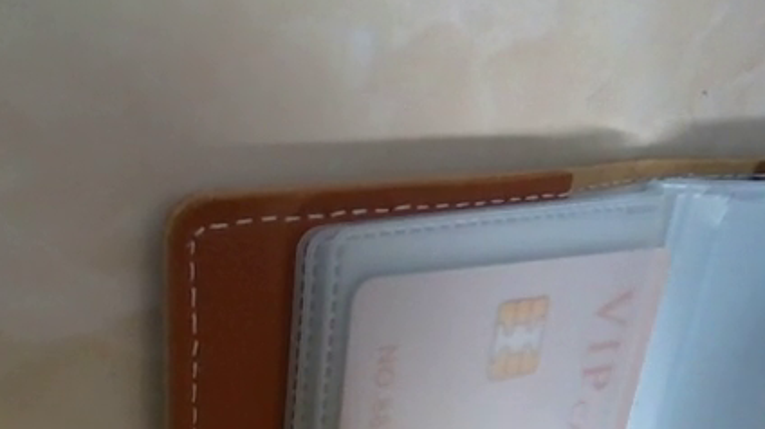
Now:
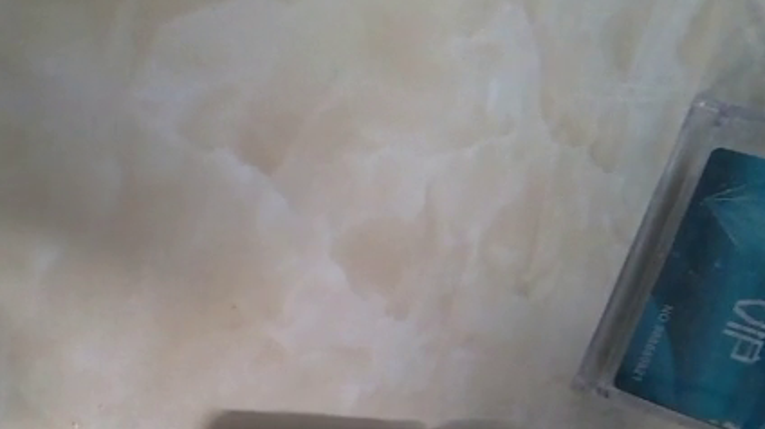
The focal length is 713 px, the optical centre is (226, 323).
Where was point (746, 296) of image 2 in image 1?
out of view
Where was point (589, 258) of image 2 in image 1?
out of view
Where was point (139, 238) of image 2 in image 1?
out of view
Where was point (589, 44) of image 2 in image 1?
out of view
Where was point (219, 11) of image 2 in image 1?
out of view
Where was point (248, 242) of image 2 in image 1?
out of view
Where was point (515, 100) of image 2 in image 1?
out of view
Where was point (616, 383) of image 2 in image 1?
out of view
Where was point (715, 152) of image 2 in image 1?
out of view
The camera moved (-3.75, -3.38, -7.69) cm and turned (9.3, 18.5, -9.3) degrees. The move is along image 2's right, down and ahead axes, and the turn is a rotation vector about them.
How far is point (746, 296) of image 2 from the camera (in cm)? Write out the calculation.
In image 1: out of view, so can't triangulate
Depth by eye: about 22.6 cm
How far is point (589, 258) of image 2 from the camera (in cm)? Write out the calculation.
In image 1: out of view, so can't triangulate
Depth by eye: about 22.1 cm
